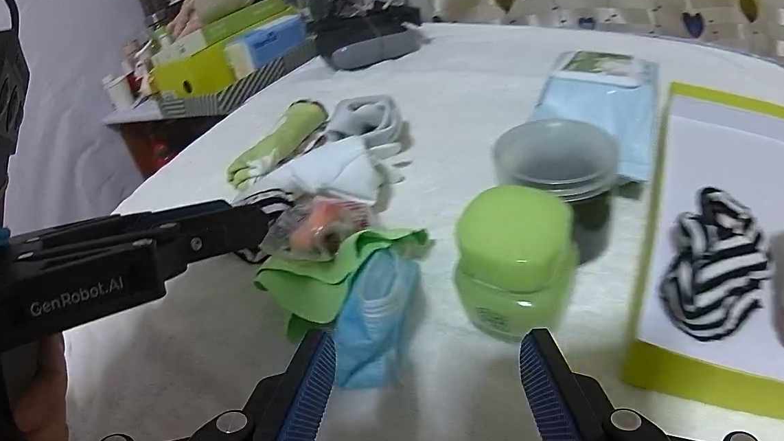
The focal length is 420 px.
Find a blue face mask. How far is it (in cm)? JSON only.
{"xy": [375, 309], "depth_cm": 17.4}
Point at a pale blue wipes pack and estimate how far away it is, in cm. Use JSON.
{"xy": [611, 92], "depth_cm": 24.3}
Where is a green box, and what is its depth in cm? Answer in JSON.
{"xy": [657, 367], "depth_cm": 14.8}
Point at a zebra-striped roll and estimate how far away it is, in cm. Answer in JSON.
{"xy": [710, 290], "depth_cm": 15.6}
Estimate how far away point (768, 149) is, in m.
0.268
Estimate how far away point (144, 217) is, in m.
0.172
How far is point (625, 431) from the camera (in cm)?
7.0
